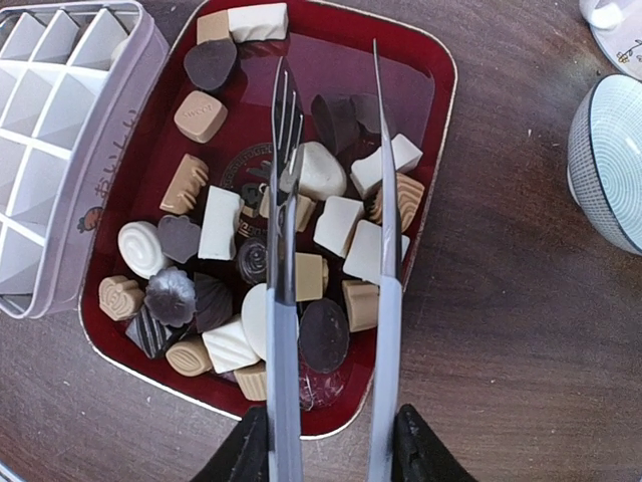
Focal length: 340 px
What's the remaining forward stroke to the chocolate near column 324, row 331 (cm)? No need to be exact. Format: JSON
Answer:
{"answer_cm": 7}
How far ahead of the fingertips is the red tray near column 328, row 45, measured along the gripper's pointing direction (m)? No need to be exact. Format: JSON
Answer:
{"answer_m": 0.16}
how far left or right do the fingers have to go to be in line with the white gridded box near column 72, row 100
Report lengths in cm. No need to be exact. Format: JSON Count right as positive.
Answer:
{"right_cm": -15}
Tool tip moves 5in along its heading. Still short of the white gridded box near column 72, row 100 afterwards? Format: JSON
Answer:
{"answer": false}
